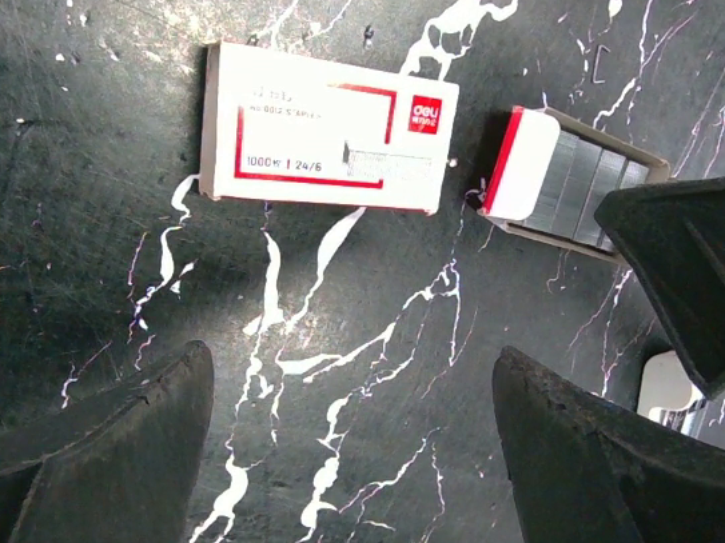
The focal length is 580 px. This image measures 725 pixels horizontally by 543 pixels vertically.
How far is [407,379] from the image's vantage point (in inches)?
8.21

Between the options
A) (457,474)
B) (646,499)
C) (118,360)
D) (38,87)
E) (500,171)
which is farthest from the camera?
(457,474)

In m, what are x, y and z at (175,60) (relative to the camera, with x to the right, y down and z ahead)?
(-0.047, -0.053, 0.147)

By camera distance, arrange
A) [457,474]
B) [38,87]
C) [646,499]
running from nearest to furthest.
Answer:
[646,499], [38,87], [457,474]

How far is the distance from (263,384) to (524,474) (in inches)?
3.62

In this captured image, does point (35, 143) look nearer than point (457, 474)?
Yes

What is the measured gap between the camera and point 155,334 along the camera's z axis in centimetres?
16.4

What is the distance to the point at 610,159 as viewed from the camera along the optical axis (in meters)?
0.212

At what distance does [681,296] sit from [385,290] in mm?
91

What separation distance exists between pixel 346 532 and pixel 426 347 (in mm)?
78

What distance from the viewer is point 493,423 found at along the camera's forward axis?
0.235 metres

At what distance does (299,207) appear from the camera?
0.566 ft

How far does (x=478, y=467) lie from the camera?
0.238 m

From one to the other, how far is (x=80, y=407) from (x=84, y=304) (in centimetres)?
6.2

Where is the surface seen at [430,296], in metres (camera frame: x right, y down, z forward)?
(0.024, 0.009, 0.203)

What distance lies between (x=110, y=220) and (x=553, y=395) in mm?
116

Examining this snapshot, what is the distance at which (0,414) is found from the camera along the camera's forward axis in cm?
15.2

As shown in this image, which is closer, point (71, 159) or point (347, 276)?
point (71, 159)

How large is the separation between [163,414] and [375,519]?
0.450 ft

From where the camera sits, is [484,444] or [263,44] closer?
[263,44]

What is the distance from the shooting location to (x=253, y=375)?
0.181m

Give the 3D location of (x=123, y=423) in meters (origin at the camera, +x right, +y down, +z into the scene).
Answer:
(-0.039, 0.025, 0.093)

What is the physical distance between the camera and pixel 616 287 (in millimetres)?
243
